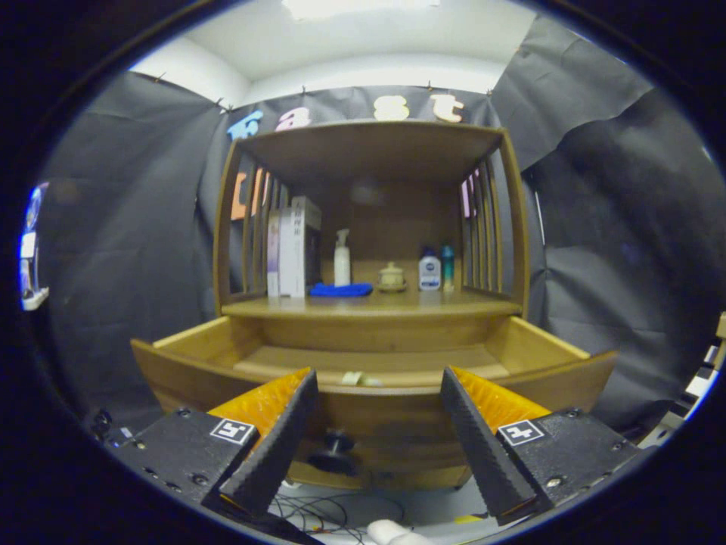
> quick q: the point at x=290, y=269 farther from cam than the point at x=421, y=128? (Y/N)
Y
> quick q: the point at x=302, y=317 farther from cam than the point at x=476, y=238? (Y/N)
N
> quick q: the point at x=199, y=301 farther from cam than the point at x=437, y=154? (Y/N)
Y
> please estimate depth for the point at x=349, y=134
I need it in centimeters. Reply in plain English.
It's about 41.2 cm away.
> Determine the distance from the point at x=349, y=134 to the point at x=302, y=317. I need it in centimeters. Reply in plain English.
40.3 cm or so.
